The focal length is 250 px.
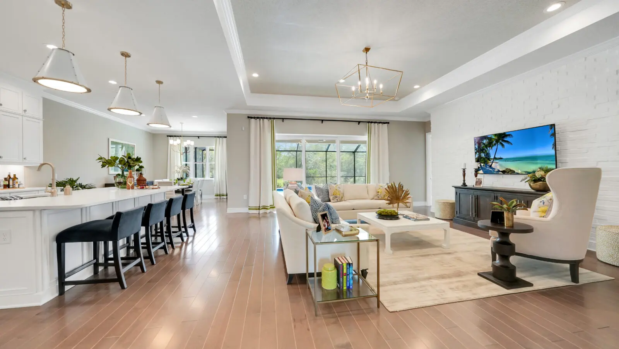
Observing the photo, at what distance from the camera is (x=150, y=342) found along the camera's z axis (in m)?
1.59

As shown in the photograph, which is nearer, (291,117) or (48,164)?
(48,164)

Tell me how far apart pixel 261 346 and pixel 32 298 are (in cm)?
203

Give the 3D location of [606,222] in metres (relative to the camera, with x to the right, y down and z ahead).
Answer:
(3.86, 0.62, 3.21)

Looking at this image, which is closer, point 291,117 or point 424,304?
point 424,304

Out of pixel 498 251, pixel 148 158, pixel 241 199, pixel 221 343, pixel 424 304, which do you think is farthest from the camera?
pixel 148 158

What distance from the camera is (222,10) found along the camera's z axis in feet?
9.06

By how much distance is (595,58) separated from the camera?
10.8ft

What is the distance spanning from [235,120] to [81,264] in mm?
4654

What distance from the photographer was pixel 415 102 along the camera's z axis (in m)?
6.06

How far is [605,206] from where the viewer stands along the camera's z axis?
321cm

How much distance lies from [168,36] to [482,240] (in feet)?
17.0

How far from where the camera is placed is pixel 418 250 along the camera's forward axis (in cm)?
333

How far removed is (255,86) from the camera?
18.2ft

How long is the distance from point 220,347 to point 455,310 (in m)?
1.75

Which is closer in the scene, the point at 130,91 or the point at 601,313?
the point at 601,313

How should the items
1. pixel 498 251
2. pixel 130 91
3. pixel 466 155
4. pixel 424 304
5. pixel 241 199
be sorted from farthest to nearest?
1. pixel 241 199
2. pixel 466 155
3. pixel 130 91
4. pixel 498 251
5. pixel 424 304

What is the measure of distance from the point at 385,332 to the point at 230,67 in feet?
12.9

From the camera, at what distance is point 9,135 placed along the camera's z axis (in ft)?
13.8

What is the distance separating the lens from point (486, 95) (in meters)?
4.95

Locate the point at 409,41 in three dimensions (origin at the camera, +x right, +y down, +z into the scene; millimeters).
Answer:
(1486, -1979, 3680)

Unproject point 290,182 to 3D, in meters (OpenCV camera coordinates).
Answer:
(-0.46, 0.19, 5.99)

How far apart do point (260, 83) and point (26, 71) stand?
147 inches
